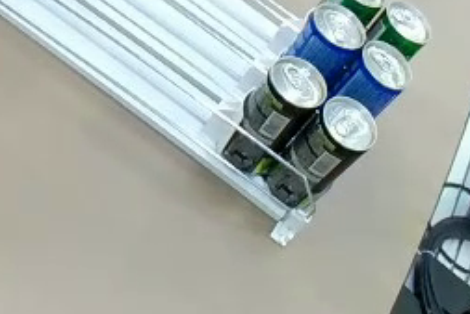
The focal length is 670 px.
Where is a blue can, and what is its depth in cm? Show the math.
Location: (329, 39)
Endpoints: (304, 26), (354, 58)
Size in the image = √((354 − 304)² + (58 − 26)²) = 59 px
Actual size ≈ 5.3 cm
Distance from the camera = focal length × actual size / size in the image = 670 × 5.3 / 59 = 60.2 cm
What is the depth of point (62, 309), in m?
0.523
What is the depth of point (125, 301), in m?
0.541
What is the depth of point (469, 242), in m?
0.878
